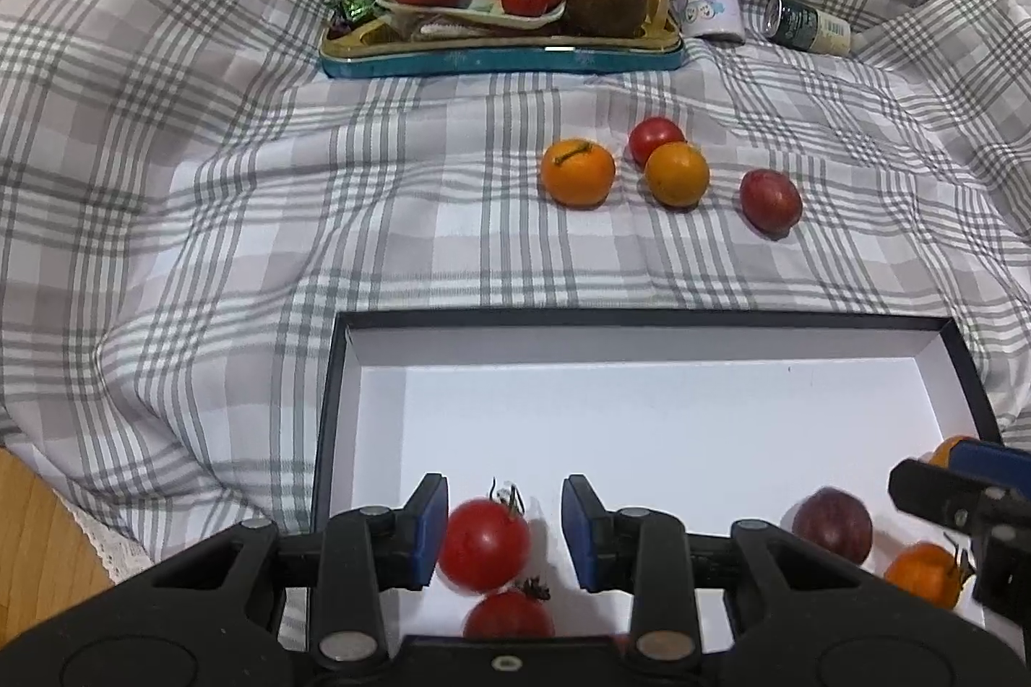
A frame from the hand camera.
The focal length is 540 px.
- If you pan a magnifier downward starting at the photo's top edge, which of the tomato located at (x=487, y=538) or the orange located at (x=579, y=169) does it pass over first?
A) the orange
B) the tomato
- A)
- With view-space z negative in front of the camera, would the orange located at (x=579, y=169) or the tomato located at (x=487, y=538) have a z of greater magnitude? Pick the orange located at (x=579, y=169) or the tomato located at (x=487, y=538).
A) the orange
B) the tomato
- A)
